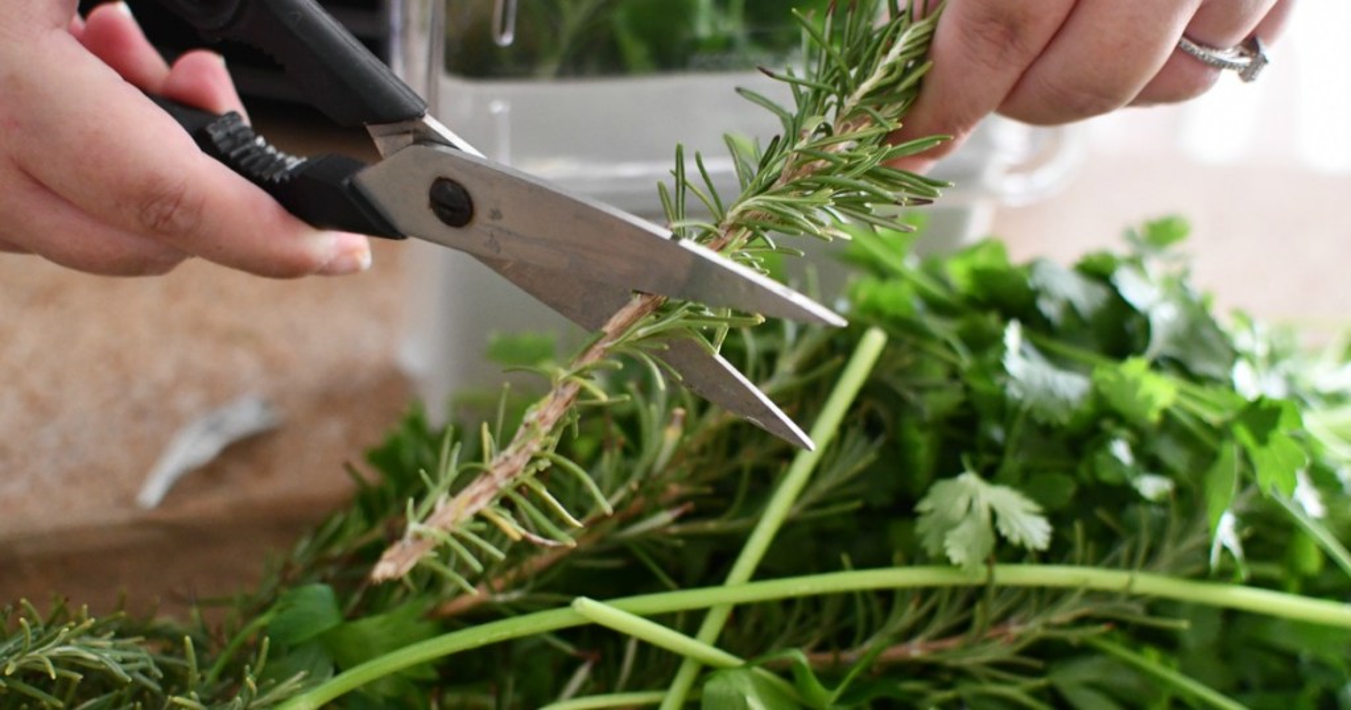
**So how far away from us is the woody rosemary stem seen at (516, 446) in this picture? Measure in cm.**
35.5 cm

**closer one? the stainless steel scissor blade seen at (565, 232) / the cilantro leaf seen at (976, 520)**
the stainless steel scissor blade

**I'd like to know the distance between the cilantro leaf seen at (976, 520) and the woody rosemary stem seen at (516, 446). Measure in cm.**
11.2 cm

**whats closer to the camera point (917, 356) or point (203, 193)**
point (203, 193)

**is the silver diamond ring closer than 79 cm to the camera
Return a boolean.**
true

**Can you see whether point (917, 465) or point (5, 454) is farther from the camera?**
point (5, 454)

